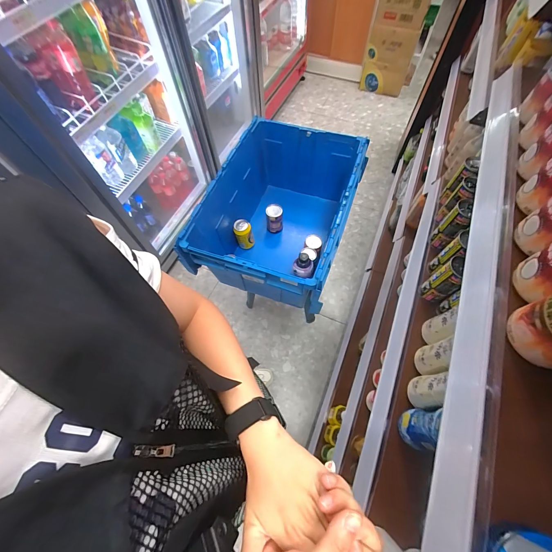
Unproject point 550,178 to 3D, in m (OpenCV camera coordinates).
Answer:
(0.334, -0.119, 0.334)

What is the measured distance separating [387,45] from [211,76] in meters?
1.214

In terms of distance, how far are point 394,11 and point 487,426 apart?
2.191 m

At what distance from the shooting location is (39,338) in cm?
16.7

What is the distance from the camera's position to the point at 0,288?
16.3 cm

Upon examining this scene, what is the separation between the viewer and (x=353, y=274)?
4.915 feet

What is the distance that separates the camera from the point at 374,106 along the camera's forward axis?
2.070m

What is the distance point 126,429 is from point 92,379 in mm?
46

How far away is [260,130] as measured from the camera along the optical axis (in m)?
1.019

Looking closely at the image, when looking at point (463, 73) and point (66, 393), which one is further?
point (463, 73)

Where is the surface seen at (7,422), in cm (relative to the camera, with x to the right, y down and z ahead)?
(-14.6, 8.0, 14.9)

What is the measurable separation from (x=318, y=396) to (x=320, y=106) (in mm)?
2149

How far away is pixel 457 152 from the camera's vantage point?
81.6 centimetres

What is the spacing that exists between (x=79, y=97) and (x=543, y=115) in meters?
1.228

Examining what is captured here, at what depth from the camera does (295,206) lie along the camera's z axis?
123.6 cm

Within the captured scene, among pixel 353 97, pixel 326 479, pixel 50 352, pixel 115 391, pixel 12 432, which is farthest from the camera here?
pixel 353 97

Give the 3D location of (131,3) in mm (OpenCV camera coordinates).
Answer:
(-530, -1000, 1003)

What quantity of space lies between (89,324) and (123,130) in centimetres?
129.8

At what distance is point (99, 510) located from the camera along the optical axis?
0.575 feet

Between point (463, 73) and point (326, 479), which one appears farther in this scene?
point (463, 73)

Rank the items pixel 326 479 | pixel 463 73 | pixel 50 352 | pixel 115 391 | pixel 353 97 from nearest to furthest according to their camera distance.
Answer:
1. pixel 50 352
2. pixel 115 391
3. pixel 326 479
4. pixel 463 73
5. pixel 353 97

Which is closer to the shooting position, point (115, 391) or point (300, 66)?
point (115, 391)

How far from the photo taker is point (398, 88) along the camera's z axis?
2172 millimetres
